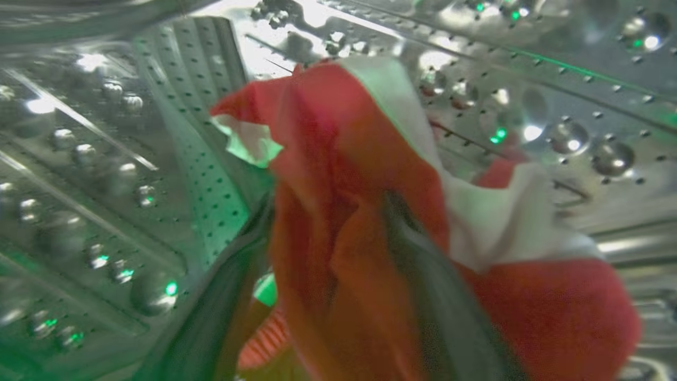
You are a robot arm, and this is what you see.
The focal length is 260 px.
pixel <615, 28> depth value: 16.7cm.
